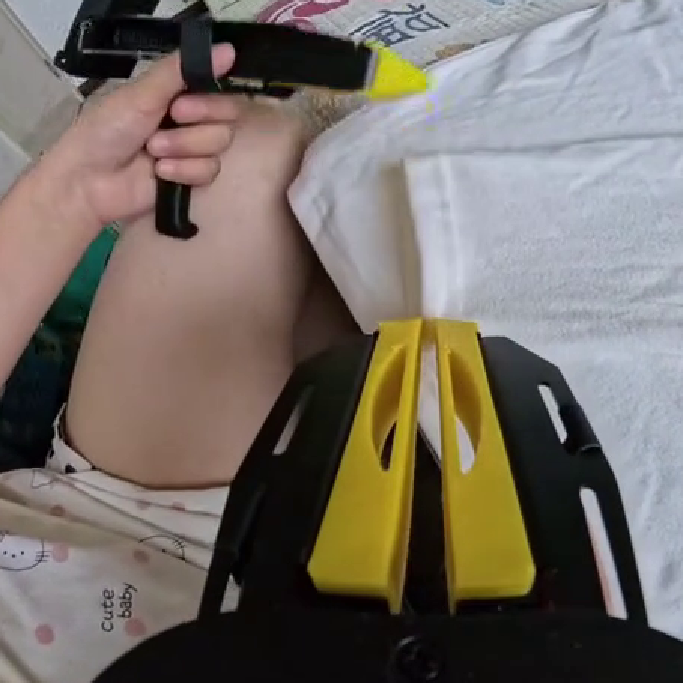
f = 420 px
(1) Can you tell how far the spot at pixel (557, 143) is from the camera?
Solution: It's about 26.2 cm away.
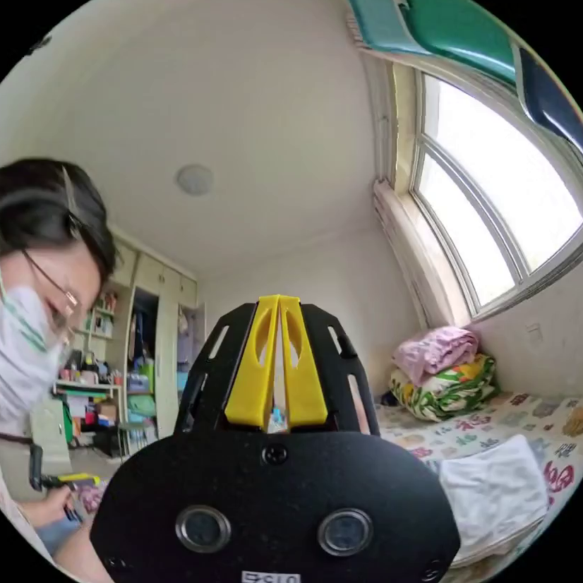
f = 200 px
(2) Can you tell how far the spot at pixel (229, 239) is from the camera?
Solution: It's about 357.5 cm away.
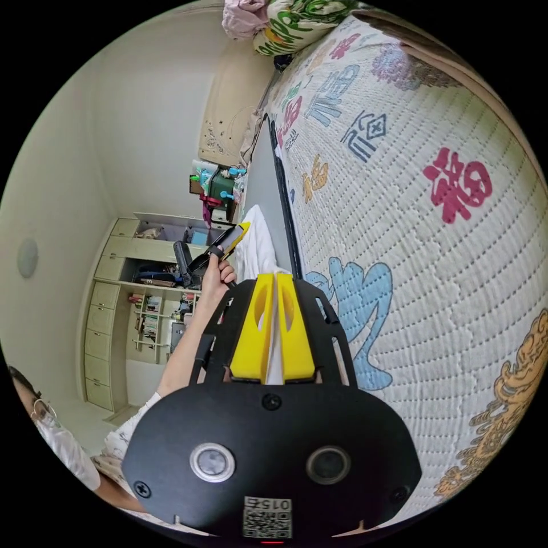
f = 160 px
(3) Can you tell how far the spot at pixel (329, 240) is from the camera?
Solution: It's about 23.4 cm away.
